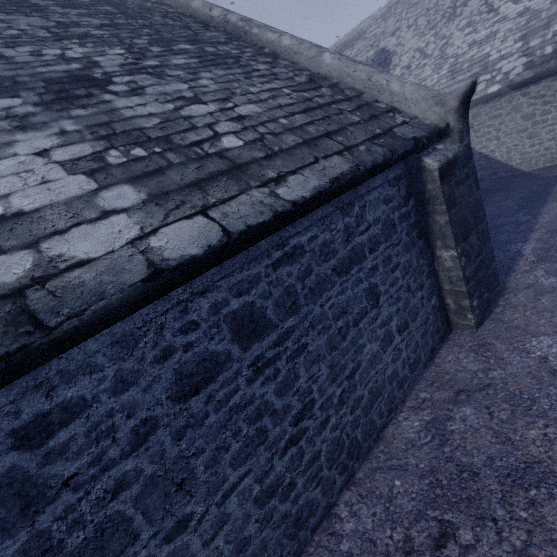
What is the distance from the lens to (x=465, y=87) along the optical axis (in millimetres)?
4083

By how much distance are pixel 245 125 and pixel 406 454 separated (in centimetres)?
397

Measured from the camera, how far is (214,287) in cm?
245

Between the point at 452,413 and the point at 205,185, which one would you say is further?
the point at 452,413

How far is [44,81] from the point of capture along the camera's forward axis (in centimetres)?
349

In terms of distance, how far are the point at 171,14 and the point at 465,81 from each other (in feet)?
17.5

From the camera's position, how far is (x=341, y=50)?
19146mm

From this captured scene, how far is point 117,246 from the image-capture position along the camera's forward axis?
2118 mm

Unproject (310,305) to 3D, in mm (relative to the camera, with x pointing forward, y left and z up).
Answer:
(3055, -310, -259)

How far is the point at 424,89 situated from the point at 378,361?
3.85 meters

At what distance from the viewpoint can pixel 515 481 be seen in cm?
274

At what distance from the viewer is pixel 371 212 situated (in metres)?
3.67

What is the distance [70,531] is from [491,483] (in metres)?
3.26

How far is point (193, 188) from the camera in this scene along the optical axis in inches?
105

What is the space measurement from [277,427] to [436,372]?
2.59m

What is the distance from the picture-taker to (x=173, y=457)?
7.33ft

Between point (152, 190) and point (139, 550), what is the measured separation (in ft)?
8.21

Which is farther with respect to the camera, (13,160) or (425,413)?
(425,413)

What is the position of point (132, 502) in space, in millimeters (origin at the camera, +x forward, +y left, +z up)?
(2071, 931, -1434)

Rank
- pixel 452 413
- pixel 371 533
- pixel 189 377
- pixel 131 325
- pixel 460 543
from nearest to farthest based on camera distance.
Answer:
pixel 131 325, pixel 189 377, pixel 460 543, pixel 371 533, pixel 452 413

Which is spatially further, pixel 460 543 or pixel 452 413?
pixel 452 413

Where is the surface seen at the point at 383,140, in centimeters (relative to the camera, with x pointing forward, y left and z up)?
(381, -126, 165)

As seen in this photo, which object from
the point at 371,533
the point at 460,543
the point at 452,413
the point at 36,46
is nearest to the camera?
the point at 460,543
